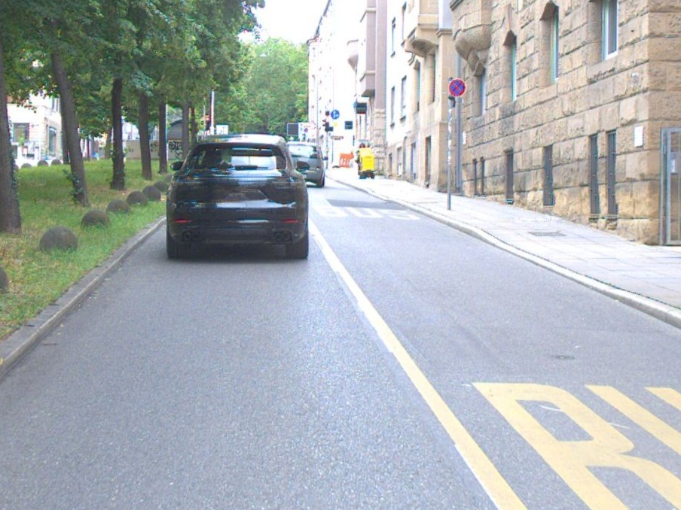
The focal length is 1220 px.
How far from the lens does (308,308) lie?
39.7 ft

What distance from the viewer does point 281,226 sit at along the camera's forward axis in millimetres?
15683

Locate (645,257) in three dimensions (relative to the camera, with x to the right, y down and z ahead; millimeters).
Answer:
(4314, 26, 17445)

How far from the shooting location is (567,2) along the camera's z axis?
2505 cm

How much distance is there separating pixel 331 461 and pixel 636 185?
15.5m

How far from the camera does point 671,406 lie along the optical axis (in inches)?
313

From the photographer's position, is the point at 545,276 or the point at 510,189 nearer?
the point at 545,276

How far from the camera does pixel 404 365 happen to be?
9007 millimetres

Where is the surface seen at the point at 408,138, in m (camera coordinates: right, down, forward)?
(2.79, -4.57, 50.07)

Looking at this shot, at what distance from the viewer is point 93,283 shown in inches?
516

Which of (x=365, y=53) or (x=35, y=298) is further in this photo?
(x=365, y=53)

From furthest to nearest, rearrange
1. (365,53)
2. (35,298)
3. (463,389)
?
1. (365,53)
2. (35,298)
3. (463,389)

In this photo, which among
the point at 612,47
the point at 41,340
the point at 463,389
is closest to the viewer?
the point at 463,389

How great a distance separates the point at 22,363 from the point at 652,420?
425 centimetres

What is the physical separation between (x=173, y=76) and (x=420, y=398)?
32.2m

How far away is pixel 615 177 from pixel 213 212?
9323 mm

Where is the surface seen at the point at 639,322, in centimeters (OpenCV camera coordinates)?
(287, 61, 1191)

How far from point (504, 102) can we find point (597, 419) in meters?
24.6

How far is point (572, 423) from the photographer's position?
7400 millimetres

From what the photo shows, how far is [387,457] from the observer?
643 cm

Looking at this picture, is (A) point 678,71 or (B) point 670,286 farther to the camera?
(A) point 678,71

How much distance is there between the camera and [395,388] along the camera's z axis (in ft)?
27.2

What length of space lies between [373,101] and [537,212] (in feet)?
128
